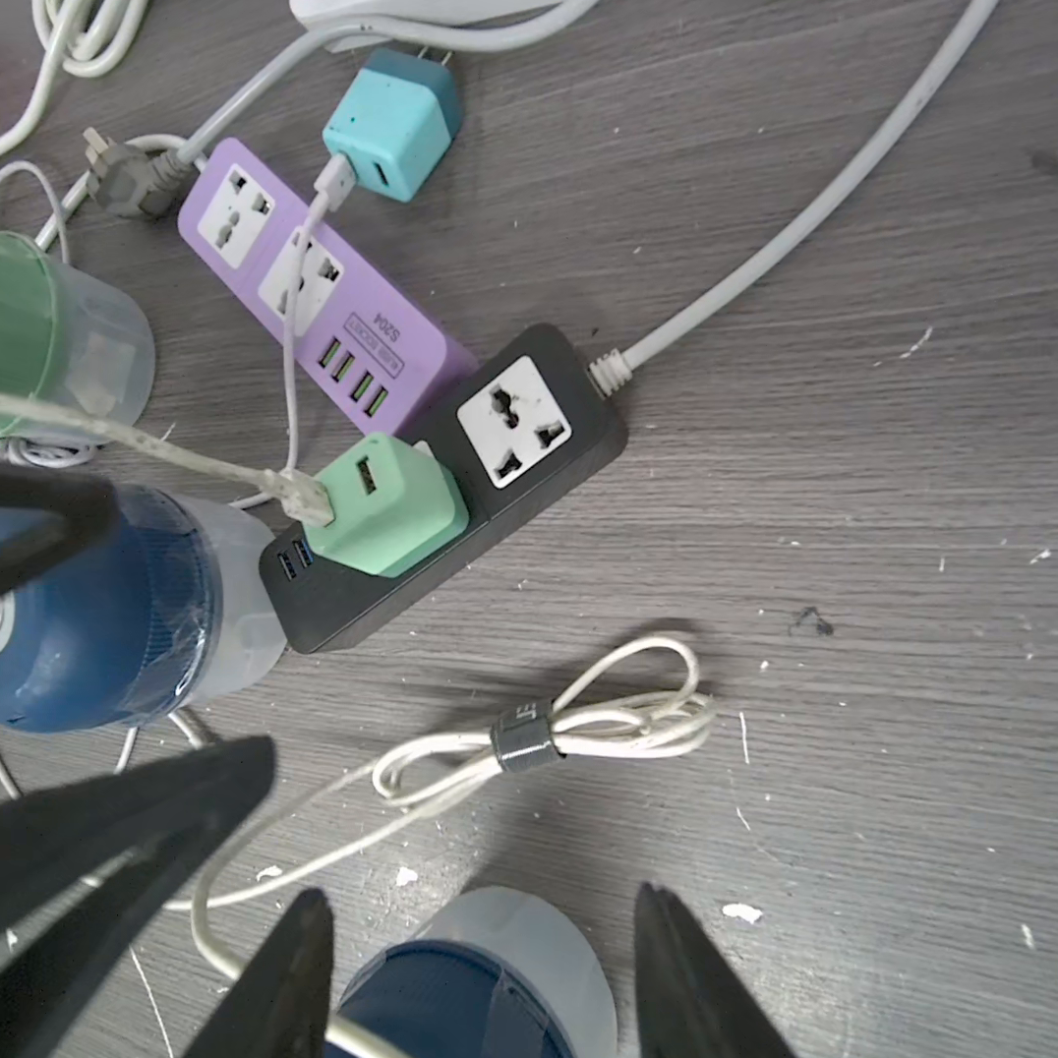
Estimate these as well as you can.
> I need the actual distance from the teal adapter at pixel 395,122 to the black plastic power strip at pixel 336,605, not the on-screen one. A rough figure will do.
approximately 179 millimetres
> Planning a pinch grasp: is the green cube adapter at pixel 395,495 narrower than the 20 millimetres finger gap? (Y/N)
N
> For the log: distance between the purple power strip at pixel 369,334 and the green cube adapter at pixel 395,495? A rough figure will do.
approximately 92 millimetres
> 80 millimetres wide hole, the teal adapter at pixel 395,122 pass or not
(Y/N)
Y
> Given the teal adapter at pixel 395,122 and the green cube adapter at pixel 395,495, return the one closer to the camera.
the green cube adapter
